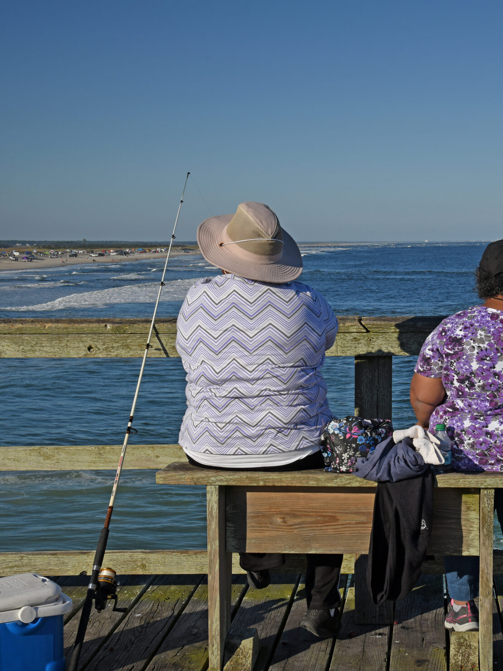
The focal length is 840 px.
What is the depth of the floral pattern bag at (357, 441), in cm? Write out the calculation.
Edges: (322, 434), (392, 434)
Real span ~ 21.6 cm
Span in pixels = 392 - 322 = 70 px
Depth = focal length * real span / span in pixels = 840 * 21.6 / 70 = 259.2 cm
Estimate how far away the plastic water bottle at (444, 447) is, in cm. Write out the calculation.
Edges: (438, 423), (450, 465)
Real span ~ 13.2 cm
Span in pixels = sqrt((450 - 438)**2 + (465 - 423)**2) = 44 px
Depth = focal length * real span / span in pixels = 840 * 13.2 / 44 = 252.0 cm
